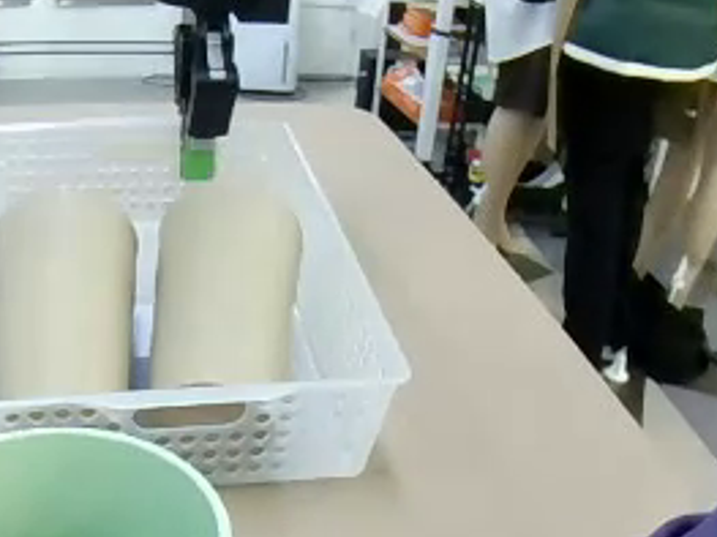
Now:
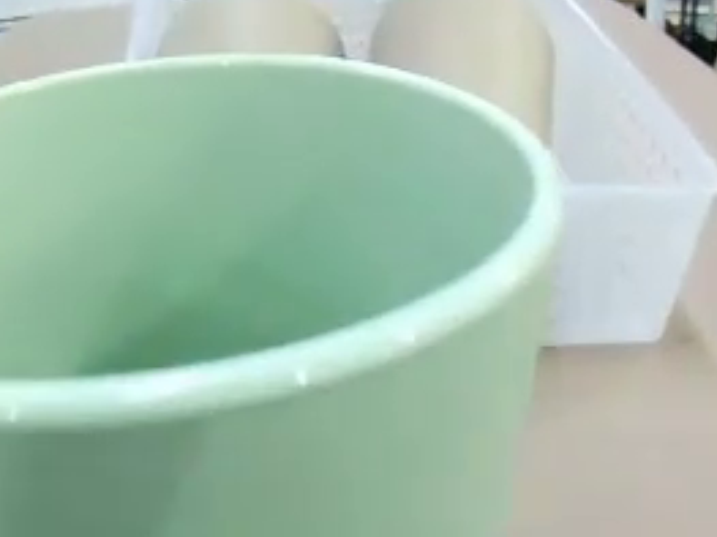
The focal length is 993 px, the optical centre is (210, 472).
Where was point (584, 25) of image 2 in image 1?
[327, 215]
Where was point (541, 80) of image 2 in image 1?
[286, 273]
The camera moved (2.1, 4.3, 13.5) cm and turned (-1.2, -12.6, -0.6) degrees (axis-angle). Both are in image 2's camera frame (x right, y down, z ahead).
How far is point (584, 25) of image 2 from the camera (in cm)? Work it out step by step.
Match in image 1: (327, 215)
Lens distortion: too large to triangulate
Estimated depth ≈ 39.6 cm
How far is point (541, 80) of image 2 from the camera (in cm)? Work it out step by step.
Match in image 1: (286, 273)
Lens distortion: too large to triangulate
Estimated depth ≈ 36.5 cm
